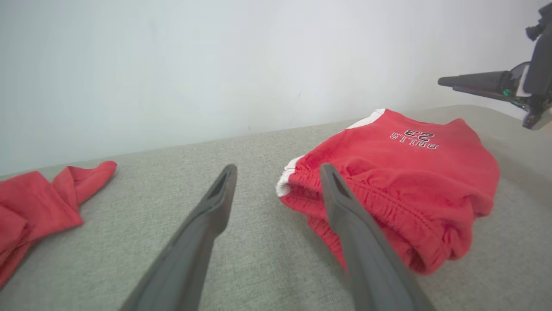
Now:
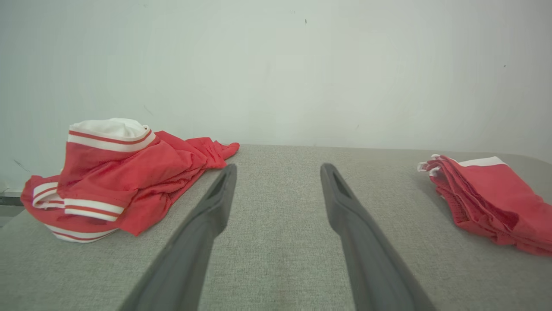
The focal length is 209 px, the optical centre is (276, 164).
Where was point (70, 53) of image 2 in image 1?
out of view
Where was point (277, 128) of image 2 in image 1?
[193, 115]
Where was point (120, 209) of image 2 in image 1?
out of view
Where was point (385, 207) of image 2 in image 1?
hidden
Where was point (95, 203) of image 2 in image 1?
out of view
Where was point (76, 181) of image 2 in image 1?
out of view
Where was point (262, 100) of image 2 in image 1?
[159, 76]
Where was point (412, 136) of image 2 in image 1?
[359, 100]
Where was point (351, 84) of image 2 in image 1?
[283, 41]
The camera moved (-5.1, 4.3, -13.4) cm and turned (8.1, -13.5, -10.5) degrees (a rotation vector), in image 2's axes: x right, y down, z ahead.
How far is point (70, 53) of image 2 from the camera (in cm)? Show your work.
Same point in image 1: out of view, so can't triangulate
Depth ≈ 47.6 cm
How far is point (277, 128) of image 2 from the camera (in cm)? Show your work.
Same point in image 1: (193, 115)
Lens distortion: small
Without the rotation = (193, 115) rotated by (-8.1, 13.5, 10.5) degrees = (254, 138)
Disparity in x = 254 - 277 = -23 px
Pixels from centre = 254 - 276 = -22 px
Depth = (focal length × move right - pixels from centre × move ahead) / disparity = (209 × (-5.1) - (-22) × (-13.4)) / (-23) = (-1065.9 - 294.8) / (-23) = -1360.7 / (-23) = 59.2 cm
